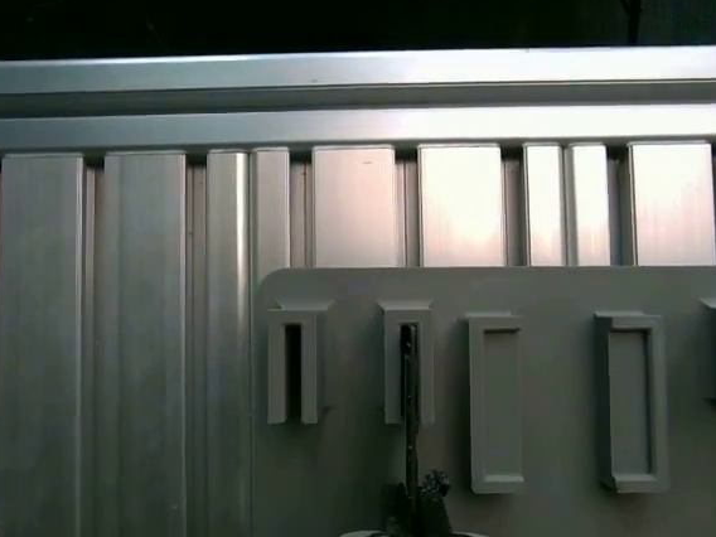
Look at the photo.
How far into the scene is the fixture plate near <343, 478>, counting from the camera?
17.5 cm

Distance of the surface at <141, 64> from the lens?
18.9 cm

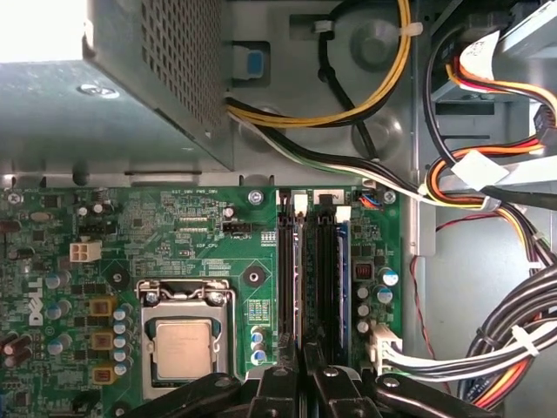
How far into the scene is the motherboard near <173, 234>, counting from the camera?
18.8 cm

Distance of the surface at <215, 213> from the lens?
18.8 cm

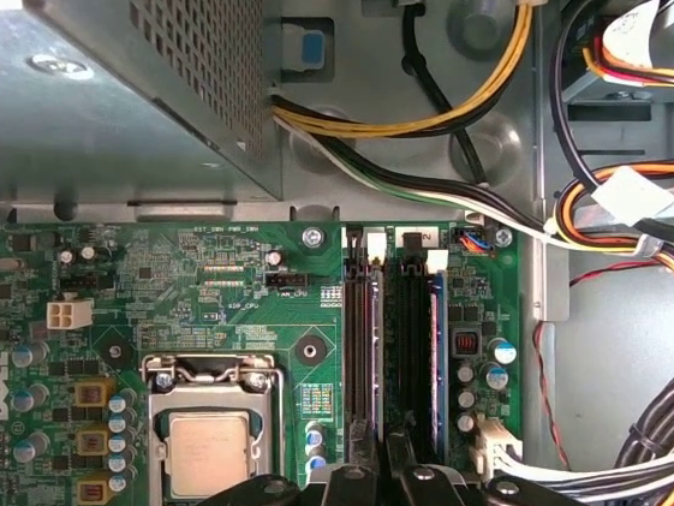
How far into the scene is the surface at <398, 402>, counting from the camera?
16.9 cm

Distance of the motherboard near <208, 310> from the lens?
18.3 cm

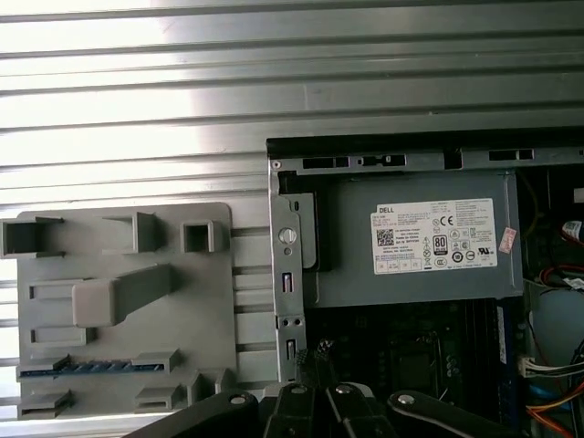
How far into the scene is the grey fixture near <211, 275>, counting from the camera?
36.9 cm

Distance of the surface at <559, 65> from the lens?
38.8 cm

